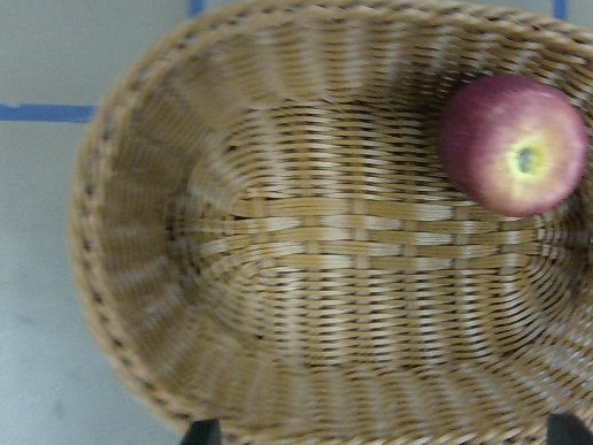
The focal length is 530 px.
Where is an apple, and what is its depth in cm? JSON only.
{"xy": [514, 137], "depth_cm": 27.4}
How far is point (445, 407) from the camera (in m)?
0.319
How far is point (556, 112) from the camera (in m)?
0.273
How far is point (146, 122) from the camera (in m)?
0.276
